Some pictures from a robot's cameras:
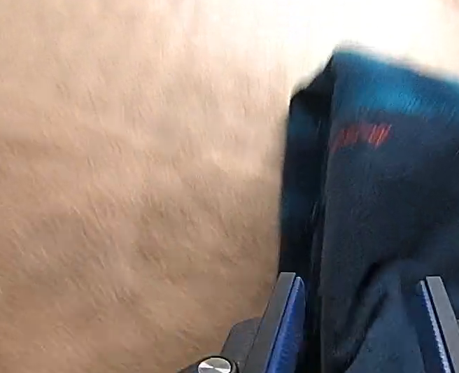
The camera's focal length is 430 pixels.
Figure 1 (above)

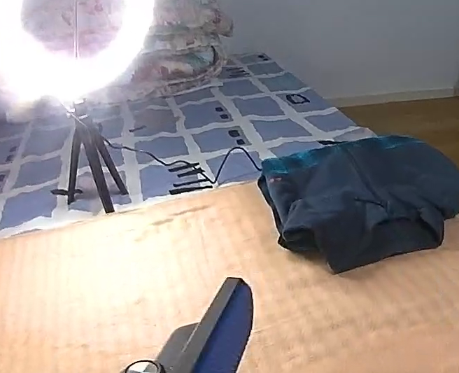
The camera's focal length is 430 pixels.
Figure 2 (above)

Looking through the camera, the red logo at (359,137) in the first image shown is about 184 mm away.
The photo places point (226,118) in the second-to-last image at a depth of 239 mm.
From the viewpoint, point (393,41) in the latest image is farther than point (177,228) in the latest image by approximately 1202 mm.
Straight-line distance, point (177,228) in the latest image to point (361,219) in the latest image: 283 mm.
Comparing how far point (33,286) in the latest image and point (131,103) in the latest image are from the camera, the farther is point (131,103) in the latest image.
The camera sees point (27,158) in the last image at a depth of 974 mm.
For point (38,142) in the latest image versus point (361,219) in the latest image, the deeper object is point (38,142) in the latest image.
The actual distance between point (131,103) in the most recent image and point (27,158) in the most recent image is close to 371 mm.
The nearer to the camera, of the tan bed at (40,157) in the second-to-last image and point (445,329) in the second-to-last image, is point (445,329) in the second-to-last image.
